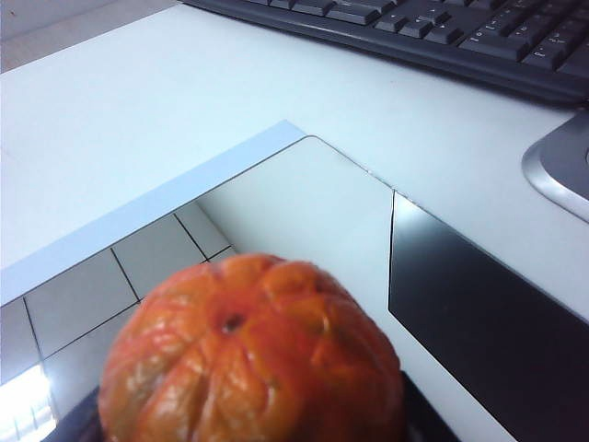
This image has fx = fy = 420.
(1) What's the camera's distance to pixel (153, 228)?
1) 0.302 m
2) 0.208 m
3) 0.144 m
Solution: 2
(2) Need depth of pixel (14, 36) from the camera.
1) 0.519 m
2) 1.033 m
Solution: 1
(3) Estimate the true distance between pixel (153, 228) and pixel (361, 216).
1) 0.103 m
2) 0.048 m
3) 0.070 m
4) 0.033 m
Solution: 1
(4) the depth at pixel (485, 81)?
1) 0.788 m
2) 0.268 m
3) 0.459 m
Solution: 2
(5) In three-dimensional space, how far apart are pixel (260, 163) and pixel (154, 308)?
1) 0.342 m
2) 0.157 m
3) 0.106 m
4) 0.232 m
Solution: 2
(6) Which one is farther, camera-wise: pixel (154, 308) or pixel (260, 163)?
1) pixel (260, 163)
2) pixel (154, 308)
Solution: 1
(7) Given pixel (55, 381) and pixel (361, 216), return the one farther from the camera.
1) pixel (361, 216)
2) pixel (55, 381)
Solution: 1
